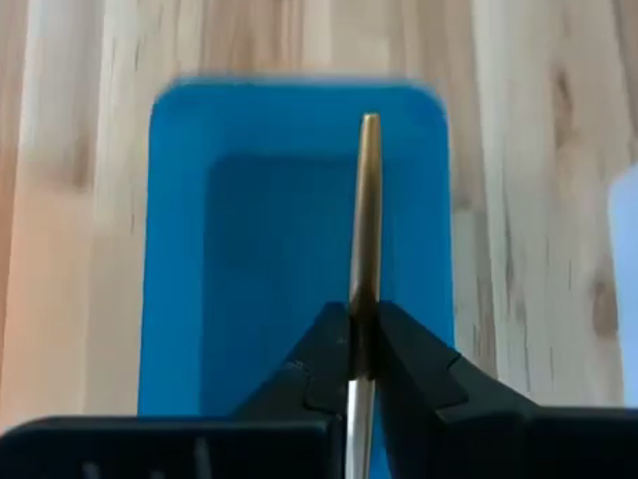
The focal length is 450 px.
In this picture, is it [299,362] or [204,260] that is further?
[204,260]

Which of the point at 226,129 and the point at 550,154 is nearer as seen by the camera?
the point at 226,129

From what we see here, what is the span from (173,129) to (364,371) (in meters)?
0.146

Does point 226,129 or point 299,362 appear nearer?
point 299,362

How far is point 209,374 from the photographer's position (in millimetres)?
235

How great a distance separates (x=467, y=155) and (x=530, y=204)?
0.149ft

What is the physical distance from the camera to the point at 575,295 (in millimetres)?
250

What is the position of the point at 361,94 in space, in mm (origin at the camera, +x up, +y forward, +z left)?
(62, 194, -18)

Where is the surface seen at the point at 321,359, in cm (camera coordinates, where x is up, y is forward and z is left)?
(-1.9, 7.3, 0.0)

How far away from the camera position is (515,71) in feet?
0.871

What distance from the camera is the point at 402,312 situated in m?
0.097

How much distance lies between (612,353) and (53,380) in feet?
1.005

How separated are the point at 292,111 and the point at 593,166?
17.8cm

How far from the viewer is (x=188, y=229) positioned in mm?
219

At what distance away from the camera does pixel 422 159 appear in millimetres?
226

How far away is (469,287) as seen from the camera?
9.79 inches

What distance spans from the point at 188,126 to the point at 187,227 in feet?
0.156

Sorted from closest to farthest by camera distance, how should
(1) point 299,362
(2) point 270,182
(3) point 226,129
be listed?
(1) point 299,362
(3) point 226,129
(2) point 270,182

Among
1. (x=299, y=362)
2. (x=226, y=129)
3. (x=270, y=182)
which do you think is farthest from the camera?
(x=270, y=182)

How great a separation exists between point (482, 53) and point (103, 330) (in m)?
0.268

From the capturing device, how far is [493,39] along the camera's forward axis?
267 millimetres

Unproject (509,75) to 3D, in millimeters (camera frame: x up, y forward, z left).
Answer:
(97, 265, -113)

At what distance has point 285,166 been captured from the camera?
25.3 centimetres
